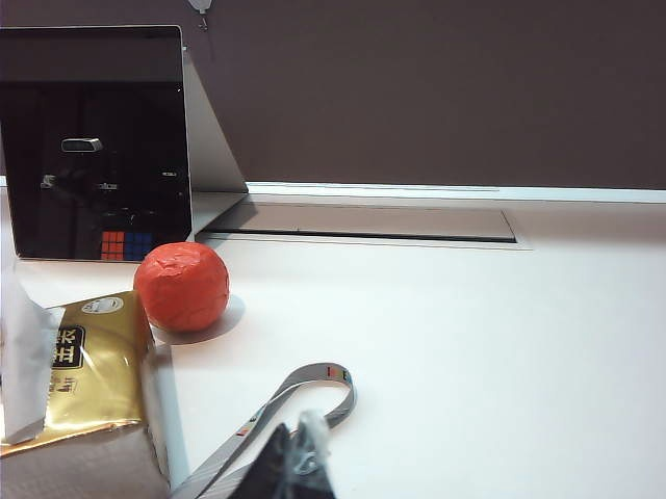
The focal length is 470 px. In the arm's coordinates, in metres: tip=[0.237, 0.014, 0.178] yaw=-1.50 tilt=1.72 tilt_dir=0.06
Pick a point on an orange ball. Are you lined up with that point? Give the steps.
Orange ball: pixel (181, 286)
Where the gripper would land if lowered straight down: below the image
Error right in the image ≈ -0.114 m
Error up in the image ≈ 0.238 m
Image right, in the arm's axes = (cos(yaw), sin(yaw)) = (cos(-1.50), sin(-1.50)) = (0.071, -0.997)
Image up, in the arm's axes = (-sin(yaw), cos(yaw)) = (0.997, 0.071)
Move = error right × image right + error up × image up = -0.114 × (0.071, -0.997) + 0.238 × (0.997, 0.071) = (0.229, 0.131) m
Goal = tip + move = (0.237, 0.014) + (0.229, 0.131) = (0.466, 0.145) m
Distance to move = √(0.229² + 0.131²) = 0.264 m
Lined up (within 0.02 m)? 0.264 ≥ 0.02, so no
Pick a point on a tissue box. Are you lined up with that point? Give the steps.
Tissue box: pixel (88, 374)
Where the gripper would land if lowered straight down: below the image
Error right in the image ≈ -0.129 m
Error up in the image ≈ 0.131 m
Image right, in the arm's axes = (cos(yaw), sin(yaw)) = (cos(-1.50), sin(-1.50)) = (0.071, -0.997)
Image up, in the arm's axes = (-sin(yaw), cos(yaw)) = (0.997, 0.071)
Move = error right × image right + error up × image up = -0.129 × (0.071, -0.997) + 0.131 × (0.997, 0.071) = (0.121, 0.138) m
Goal = tip + move = (0.237, 0.014) + (0.121, 0.138) = (0.358, 0.152) m
Distance to move = √(0.121² + 0.138²) = 0.184 m
Lined up (within 0.02 m)? 0.184 ≥ 0.02, so no
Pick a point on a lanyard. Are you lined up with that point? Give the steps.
Lanyard: pixel (307, 373)
Where the gripper would land if lowered straight down: below the image
Error right in the image ≈ -0.021 m
Error up in the image ≈ 0.204 m
Image right, in the arm's axes = (cos(yaw), sin(yaw)) = (cos(-1.50), sin(-1.50)) = (0.071, -0.997)
Image up, in the arm's axes = (-sin(yaw), cos(yaw)) = (0.997, 0.071)
Move = error right × image right + error up × image up = -0.021 × (0.071, -0.997) + 0.204 × (0.997, 0.071) = (0.202, 0.035) m
Goal = tip + move = (0.237, 0.014) + (0.202, 0.035) = (0.439, 0.049) m
Distance to move = √(0.202² + 0.035²) = 0.205 m
Lined up (within 0.02 m)? 0.205 ≥ 0.02, so no
